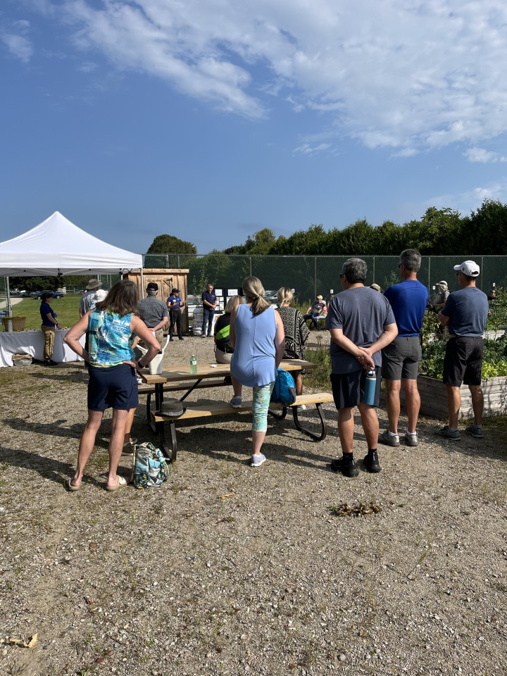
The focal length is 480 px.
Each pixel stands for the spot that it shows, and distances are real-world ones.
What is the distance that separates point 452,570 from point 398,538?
1.33 feet

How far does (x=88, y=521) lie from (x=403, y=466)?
268 cm

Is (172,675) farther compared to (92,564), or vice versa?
(92,564)

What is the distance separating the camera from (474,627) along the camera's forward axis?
7.72ft

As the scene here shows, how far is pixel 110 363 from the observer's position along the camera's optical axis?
11.9 ft

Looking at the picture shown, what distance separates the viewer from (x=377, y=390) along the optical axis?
384cm

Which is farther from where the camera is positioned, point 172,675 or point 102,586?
point 102,586

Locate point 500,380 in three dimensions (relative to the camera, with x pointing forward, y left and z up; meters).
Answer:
(5.80, -2.98, -0.52)

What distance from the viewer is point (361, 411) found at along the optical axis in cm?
399

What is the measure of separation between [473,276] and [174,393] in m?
4.35

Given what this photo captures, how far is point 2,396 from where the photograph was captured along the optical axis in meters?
7.30

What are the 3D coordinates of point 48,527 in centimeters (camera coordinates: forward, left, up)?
(335, 143, -132)

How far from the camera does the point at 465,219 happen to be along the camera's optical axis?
27297 millimetres

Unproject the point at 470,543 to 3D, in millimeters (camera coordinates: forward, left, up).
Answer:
(3098, -1402, -1324)

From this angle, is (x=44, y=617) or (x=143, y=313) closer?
(x=44, y=617)

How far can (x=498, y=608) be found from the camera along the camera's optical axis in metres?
2.49

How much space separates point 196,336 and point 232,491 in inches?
430

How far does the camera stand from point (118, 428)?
3.75 m

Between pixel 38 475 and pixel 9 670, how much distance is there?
2.28m

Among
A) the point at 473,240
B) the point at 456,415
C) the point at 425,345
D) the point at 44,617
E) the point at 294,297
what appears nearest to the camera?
the point at 44,617

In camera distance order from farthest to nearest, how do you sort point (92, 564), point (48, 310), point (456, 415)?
point (48, 310)
point (456, 415)
point (92, 564)

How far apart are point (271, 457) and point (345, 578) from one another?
6.17 ft

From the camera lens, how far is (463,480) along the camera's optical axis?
13.3ft
